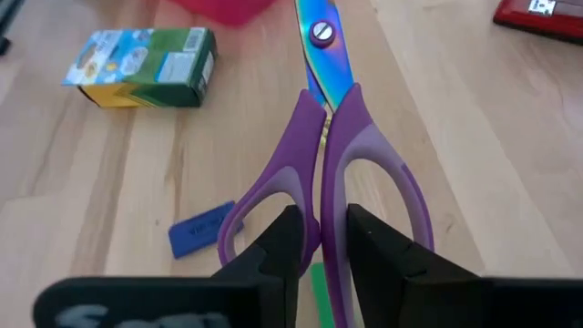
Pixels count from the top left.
### Does the surface at (360,76) fall at a range of less than 580 millimetres from the camera?
yes

### Does the surface at (266,87) fall at a range of less than 150 millimetres from the camera?
no

### Does the surface at (560,177) fall at a range of less than 100 millimetres from the camera?
no

### Does the surface at (86,136) fall at a range of less than 200 millimetres from the camera?
no

### Does the surface at (508,275) fall at a range of less than 80 millimetres from the camera?
no

### Does the surface at (501,56) fall at a range of less than 620 millimetres from the camera?
yes

### distance the surface at (560,177) and the surface at (501,56)
(in millimetres) A rough figure will do. Say it as you would aloud.
one hundred sixteen millimetres

